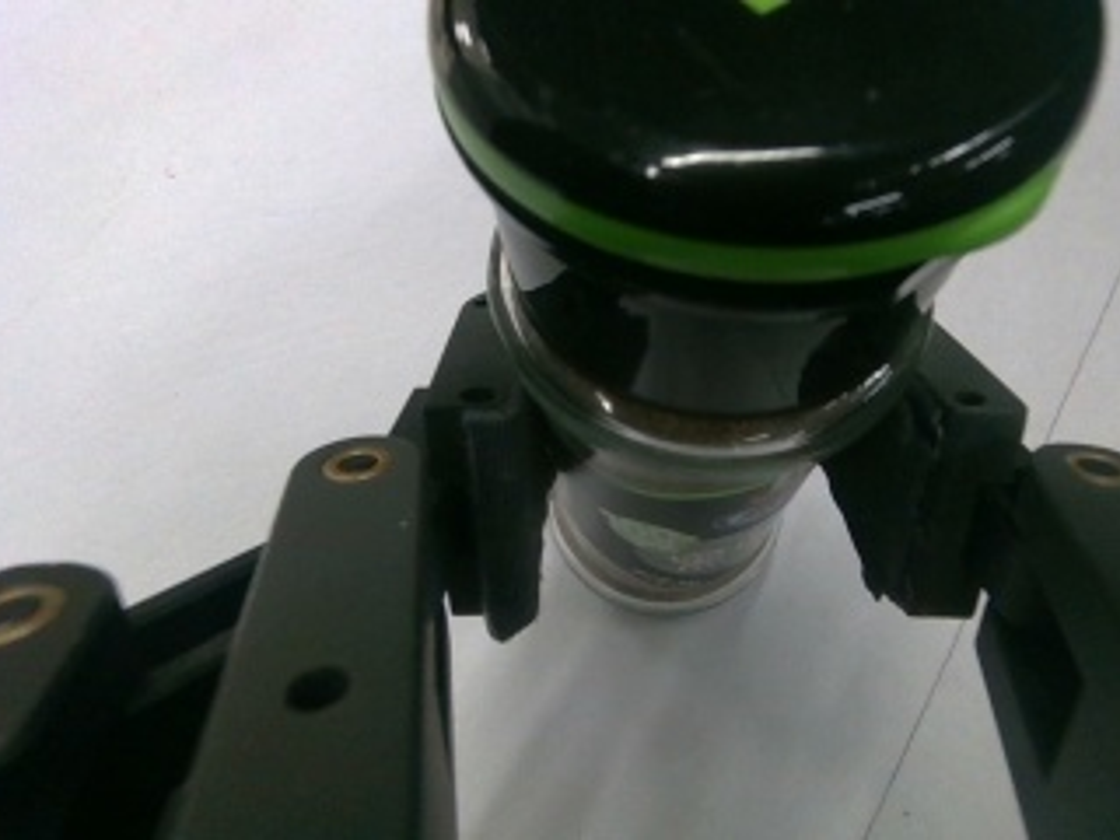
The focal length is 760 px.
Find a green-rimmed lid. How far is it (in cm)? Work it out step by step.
Position in the image: (757, 141)
Edge pixels: (456, 141), (1065, 141)
Apparent size = 1065 − 456 = 609 px
Actual size ≈ 3.5 cm
Depth = focal length × actual size ÷ apparent size = 760 × 3.5 ÷ 609 = 4.4 cm
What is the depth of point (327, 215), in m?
0.170
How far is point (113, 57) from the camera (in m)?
0.188
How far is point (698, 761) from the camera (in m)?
0.126
